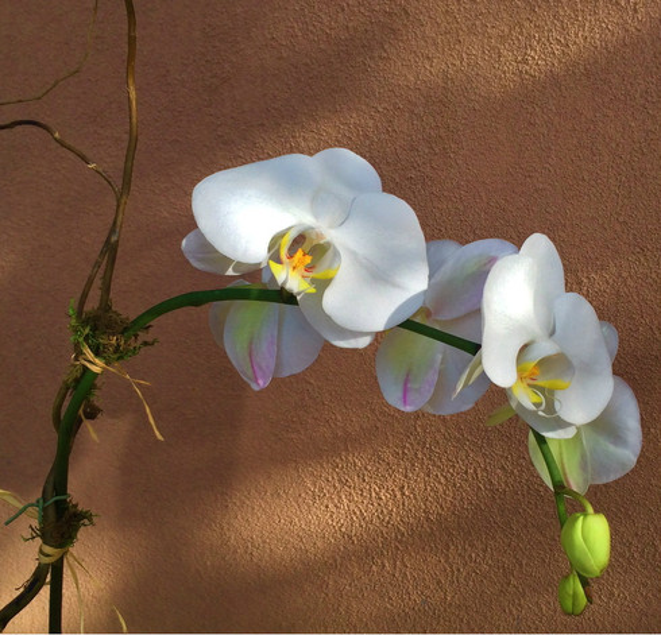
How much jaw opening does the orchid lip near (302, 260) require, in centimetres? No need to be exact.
About 3 centimetres.
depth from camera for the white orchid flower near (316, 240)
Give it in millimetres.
That's 429 millimetres.
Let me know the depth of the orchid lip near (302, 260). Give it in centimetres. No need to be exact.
About 42 centimetres.
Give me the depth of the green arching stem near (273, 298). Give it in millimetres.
The depth is 426 millimetres.
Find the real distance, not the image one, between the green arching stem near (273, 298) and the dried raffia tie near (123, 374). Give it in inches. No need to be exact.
It's about 3 inches.
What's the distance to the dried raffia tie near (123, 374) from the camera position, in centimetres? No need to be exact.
It's about 45 centimetres away.
